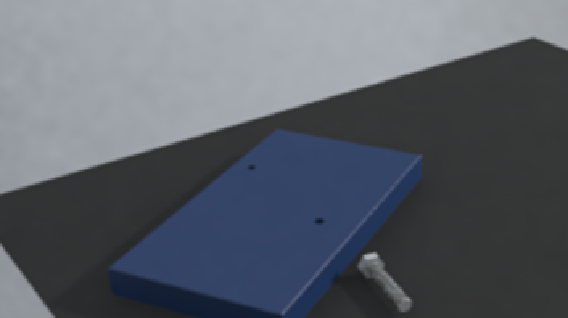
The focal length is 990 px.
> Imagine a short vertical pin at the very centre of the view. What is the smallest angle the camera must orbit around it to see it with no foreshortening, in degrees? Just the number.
27
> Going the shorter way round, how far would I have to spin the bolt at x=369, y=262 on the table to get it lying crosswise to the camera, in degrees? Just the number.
70
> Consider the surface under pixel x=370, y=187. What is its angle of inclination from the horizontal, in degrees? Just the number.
0
